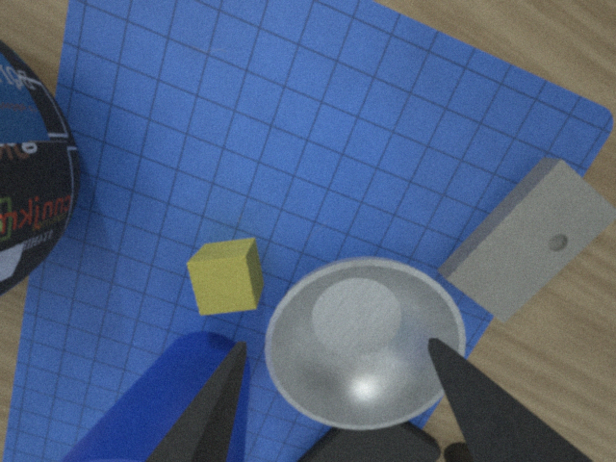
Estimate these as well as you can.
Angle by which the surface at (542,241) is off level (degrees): 0
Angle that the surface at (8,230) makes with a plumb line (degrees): 1
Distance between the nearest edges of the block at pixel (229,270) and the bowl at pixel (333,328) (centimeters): 0.9
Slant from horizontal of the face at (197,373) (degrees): 83
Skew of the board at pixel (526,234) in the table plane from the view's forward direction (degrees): 35
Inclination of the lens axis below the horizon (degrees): 73
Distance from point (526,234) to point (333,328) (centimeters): 11.3
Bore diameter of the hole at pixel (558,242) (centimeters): 0.9
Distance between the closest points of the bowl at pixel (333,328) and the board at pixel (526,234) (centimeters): 1.1
